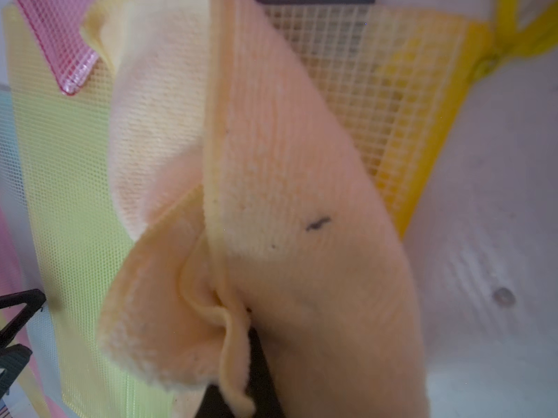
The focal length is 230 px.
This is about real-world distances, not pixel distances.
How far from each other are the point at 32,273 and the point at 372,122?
0.32 m

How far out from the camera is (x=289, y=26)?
2.85 inches

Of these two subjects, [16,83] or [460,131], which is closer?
[460,131]

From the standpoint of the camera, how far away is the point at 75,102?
0.380 ft

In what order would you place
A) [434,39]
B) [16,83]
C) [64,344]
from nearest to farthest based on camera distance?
1. [434,39]
2. [16,83]
3. [64,344]

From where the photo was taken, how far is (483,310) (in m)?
0.08

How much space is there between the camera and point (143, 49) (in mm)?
74

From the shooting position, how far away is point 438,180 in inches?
3.05

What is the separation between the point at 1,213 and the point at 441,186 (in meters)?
0.35

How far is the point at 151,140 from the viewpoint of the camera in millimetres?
79

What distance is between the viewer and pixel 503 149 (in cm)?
7.1

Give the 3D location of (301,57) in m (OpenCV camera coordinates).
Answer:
(0.006, -0.043, 0.073)

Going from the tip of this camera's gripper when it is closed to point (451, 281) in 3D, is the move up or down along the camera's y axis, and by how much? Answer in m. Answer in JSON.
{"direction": "up", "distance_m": 0.028}

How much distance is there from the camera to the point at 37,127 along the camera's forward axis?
137 millimetres

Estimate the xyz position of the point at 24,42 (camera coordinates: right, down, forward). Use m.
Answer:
(-0.152, -0.093, 0.120)

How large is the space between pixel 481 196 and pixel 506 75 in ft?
0.10

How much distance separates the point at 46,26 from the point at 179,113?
4.40 inches

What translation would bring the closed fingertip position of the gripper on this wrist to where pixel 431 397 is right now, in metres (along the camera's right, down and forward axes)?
(0.069, 0.017, 0.004)

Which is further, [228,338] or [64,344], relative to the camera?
[64,344]

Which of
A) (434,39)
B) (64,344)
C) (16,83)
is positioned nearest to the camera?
(434,39)

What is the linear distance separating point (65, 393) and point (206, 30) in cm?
39.7

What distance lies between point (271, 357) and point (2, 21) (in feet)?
0.79

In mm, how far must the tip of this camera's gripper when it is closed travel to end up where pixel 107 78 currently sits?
130

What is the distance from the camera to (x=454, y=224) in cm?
8.0

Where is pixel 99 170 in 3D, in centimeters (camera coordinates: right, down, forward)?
(-10.4, -2.1, 12.3)

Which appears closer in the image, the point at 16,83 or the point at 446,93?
the point at 446,93

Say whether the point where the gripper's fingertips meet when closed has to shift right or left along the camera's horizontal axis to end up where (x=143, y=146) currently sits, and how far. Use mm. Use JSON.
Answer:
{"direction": "left", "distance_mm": 38}
